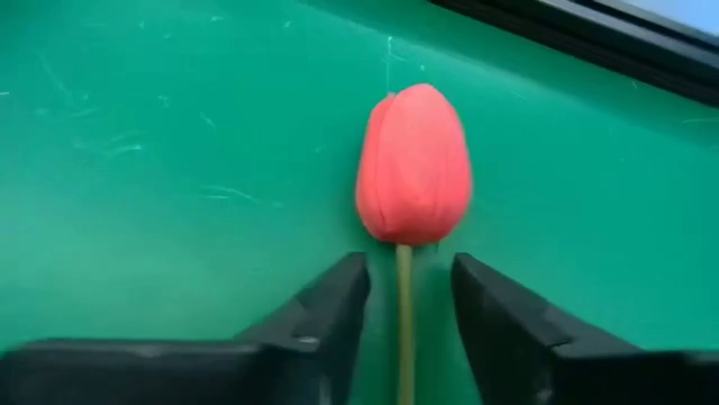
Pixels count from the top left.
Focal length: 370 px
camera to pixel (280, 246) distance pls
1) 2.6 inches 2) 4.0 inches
2
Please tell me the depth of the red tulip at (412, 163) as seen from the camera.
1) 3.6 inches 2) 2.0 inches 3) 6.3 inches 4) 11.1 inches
1
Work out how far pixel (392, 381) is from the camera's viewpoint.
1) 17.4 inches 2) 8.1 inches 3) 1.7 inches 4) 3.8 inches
4
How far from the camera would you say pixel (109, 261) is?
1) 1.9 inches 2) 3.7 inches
2
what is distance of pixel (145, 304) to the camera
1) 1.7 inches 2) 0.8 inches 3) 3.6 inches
3
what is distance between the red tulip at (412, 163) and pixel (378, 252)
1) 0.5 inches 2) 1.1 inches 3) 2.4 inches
2
